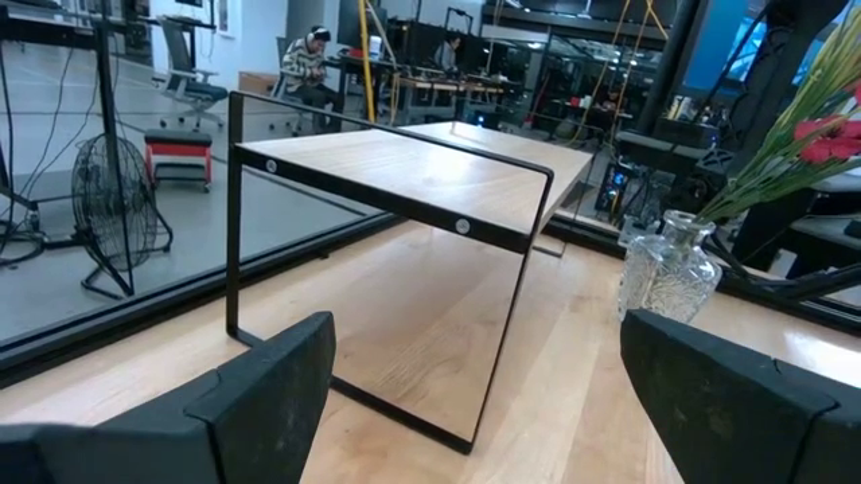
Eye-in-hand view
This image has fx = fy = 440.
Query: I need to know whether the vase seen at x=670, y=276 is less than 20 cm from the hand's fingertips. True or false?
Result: false
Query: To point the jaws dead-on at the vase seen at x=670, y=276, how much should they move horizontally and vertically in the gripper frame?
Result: 20.9 cm to the right and 10.9 cm down
